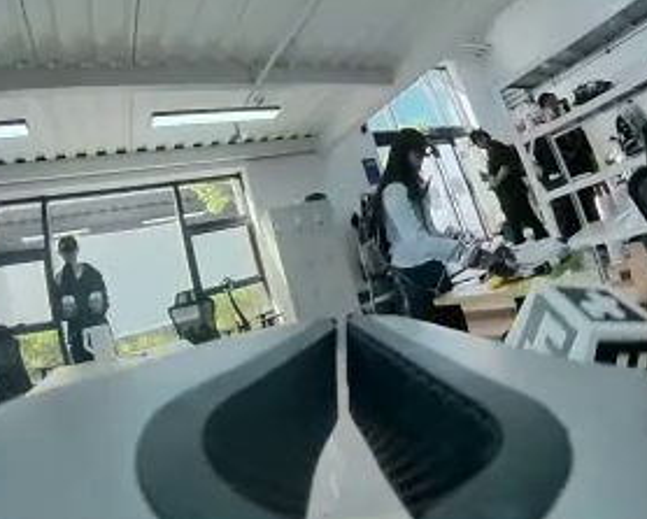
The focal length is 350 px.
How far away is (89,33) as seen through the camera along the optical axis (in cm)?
193.3

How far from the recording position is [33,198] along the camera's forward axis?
3.595 m

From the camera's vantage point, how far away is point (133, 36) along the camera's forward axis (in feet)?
7.142

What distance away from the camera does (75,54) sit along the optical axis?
2082 millimetres

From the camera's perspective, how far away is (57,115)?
9.085 ft

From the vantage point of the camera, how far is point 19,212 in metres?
3.516
